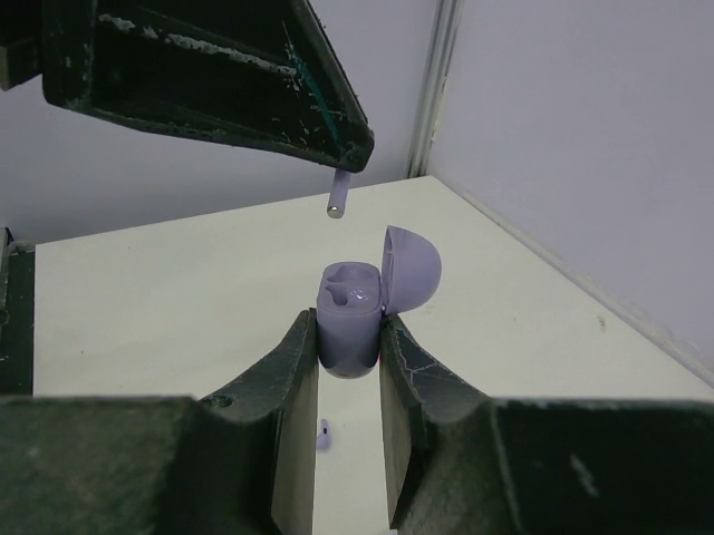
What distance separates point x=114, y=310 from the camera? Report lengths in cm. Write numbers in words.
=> fifty-three centimetres
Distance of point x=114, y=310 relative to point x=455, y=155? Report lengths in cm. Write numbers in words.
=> sixty-four centimetres
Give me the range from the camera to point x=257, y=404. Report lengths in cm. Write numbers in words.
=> seven centimetres
